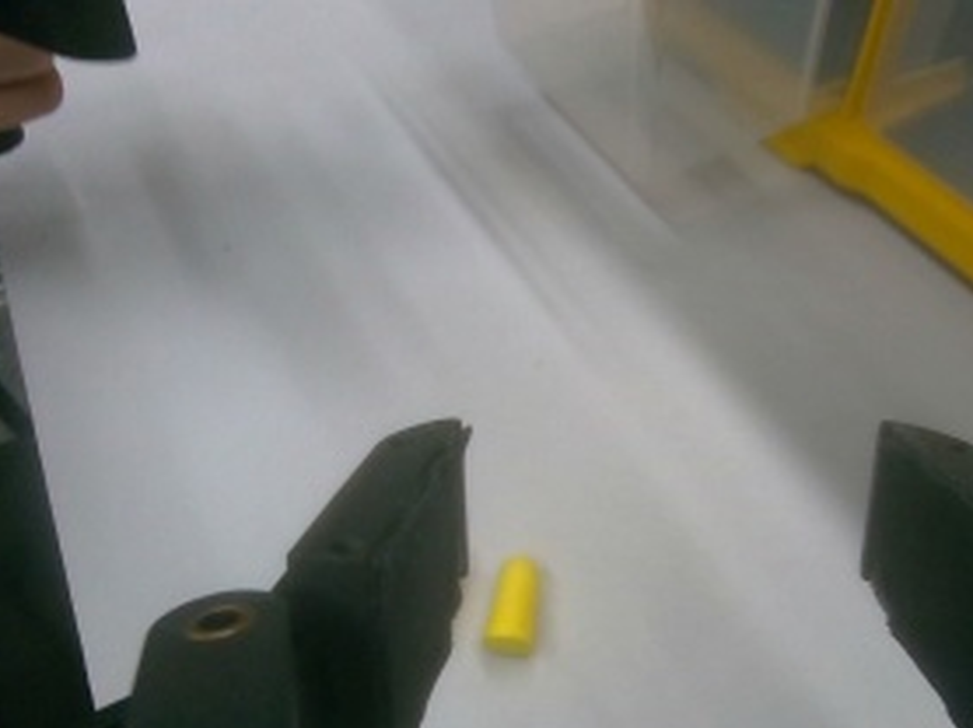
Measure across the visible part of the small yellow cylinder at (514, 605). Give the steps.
Real size ~ 2.3 cm
Endpoints: (507, 651), (522, 558)
Size in the image = sqrt((522 - 507)**2 + (651 - 558)**2) = 94 px
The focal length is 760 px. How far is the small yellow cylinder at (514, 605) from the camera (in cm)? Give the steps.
Depth = focal length * real size / size in the image = 760 * 2.3 / 94 = 18.6 cm
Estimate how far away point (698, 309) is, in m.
0.259
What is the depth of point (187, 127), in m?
0.315
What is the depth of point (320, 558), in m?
0.067
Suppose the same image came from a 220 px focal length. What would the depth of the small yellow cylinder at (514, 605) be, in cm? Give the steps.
Depth = focal length * real size / size in the image = 220 * 2.3 / 94 = 5.4 cm
